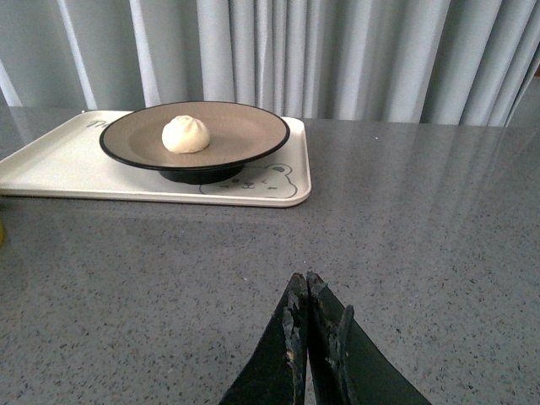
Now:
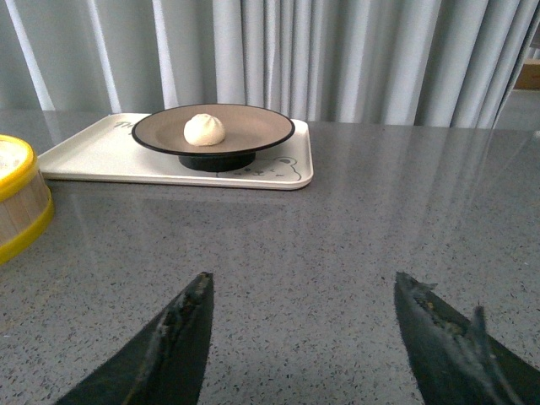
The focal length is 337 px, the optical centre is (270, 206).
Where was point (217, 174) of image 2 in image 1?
[200, 187]
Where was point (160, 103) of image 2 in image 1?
[141, 98]
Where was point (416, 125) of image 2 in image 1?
[422, 122]
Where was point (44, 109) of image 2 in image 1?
[10, 105]
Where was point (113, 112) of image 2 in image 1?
[88, 109]
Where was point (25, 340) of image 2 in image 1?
out of view
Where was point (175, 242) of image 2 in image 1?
[145, 282]
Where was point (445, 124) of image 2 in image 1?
[454, 121]
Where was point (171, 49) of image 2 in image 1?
[150, 39]
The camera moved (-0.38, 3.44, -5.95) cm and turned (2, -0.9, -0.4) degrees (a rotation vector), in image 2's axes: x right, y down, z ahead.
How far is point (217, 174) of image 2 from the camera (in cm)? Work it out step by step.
Match in image 1: (200, 187)
Lens distortion: small
Without the rotation = (200, 187) rotated by (-2, 0.9, 0.4) degrees = (206, 198)
Shift in y = 198 − 174 = 24 px
Pixels from centre = 198 − 206 = -8 px
Depth = (focal length × move down − pixels from centre × move ahead) / shift = (337 × 3.44 − (-8) × (-5.95)) / 24 = (1159.28 − 47.6) / 24 = 1111.68 / 24 = 46.3 cm
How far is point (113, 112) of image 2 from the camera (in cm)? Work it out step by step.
Match in image 1: (88, 109)
Lens distortion: small
Without the rotation = (88, 109) rotated by (-2, 0.9, 0.4) degrees = (97, 121)
Shift in x = 97 − 113 = -16 px
Pixels from centre = 97 − 270 = -173 px
Depth = (focal length × move right − pixels from centre × move ahead) / shift = (337 × (-0.38) − (-173) × (-5.95)) / (-16) = (-128.06 − 1029.35) / (-16) = -1157.41 / (-16) = 72.3 cm
